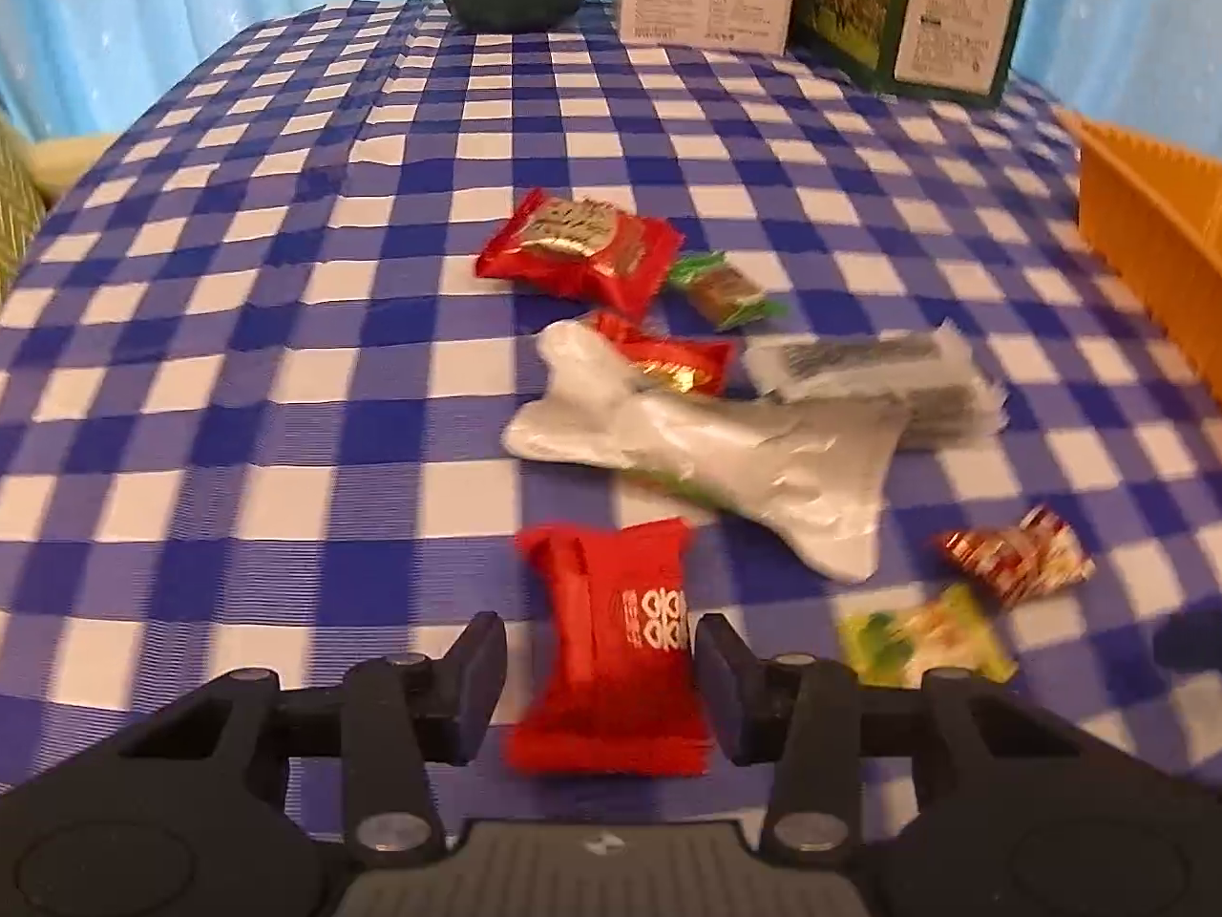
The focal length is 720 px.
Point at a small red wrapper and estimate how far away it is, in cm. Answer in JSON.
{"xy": [576, 248], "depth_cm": 24.7}
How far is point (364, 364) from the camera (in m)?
0.237
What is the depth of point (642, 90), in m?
0.408
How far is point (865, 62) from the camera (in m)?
0.444
